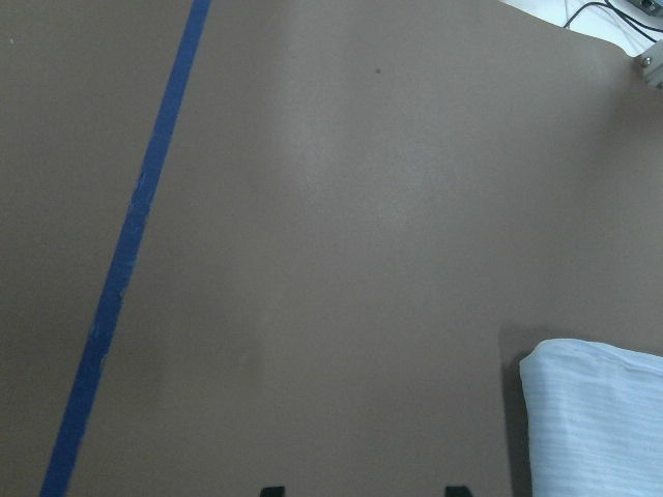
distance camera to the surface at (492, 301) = 29.6 centimetres.
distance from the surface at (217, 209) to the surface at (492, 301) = 17.3 centimetres.
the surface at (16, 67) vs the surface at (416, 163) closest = The surface at (16, 67).
